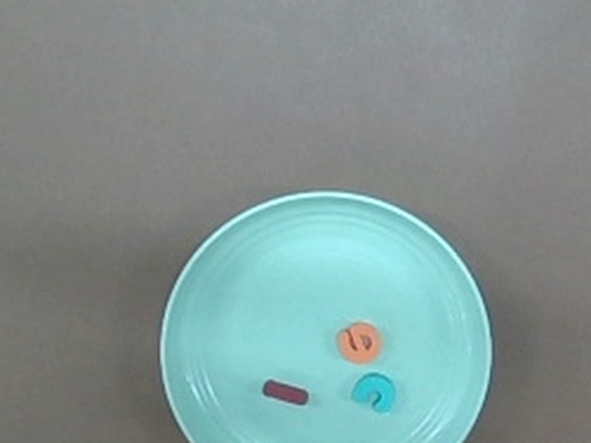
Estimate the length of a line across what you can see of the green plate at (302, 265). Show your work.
Actual size ~ 19.7 cm
Opposite edges: (161, 352), (490, 352)
Size in pixels = 490 - 161 = 329 px
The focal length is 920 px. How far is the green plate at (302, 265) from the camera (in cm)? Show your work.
Distance = focal length * actual size / size in pixels = 920 * 19.7 / 329 = 55.1 cm
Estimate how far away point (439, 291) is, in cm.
56.0
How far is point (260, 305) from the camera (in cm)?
56.4
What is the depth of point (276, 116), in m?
0.547
